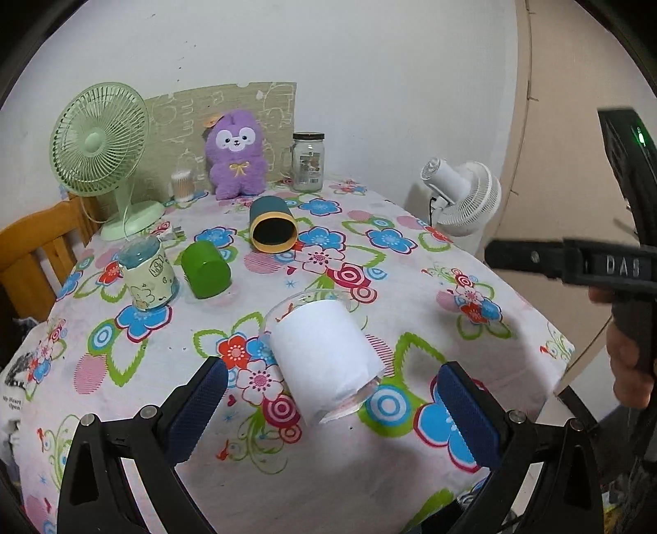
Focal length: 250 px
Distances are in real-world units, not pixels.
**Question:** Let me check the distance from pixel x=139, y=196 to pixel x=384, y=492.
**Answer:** I get 736 millimetres.

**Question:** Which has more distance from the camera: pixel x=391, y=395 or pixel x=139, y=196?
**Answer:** pixel x=139, y=196

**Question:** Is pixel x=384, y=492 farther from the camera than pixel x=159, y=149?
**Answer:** nope

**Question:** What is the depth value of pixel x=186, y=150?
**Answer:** Pixel x=186, y=150 sits about 483 millimetres away.

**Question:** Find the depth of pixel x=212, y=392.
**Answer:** Roughly 93 millimetres.

